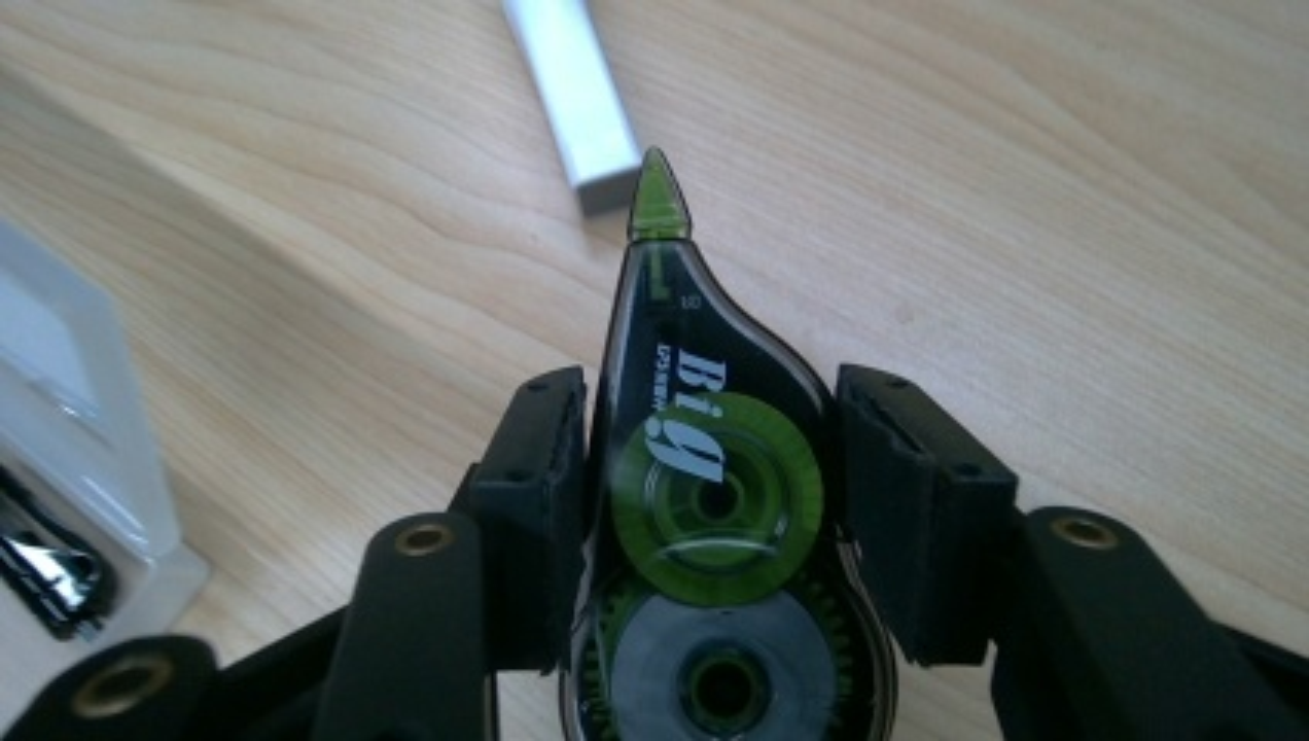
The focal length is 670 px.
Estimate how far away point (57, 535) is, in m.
0.16
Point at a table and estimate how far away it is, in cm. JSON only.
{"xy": [1001, 186], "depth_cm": 18.3}
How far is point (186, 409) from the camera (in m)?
0.17
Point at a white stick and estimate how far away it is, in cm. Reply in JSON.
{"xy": [578, 94], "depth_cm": 17.1}
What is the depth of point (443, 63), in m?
0.20
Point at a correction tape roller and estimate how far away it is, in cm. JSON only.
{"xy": [711, 477], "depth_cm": 8.8}
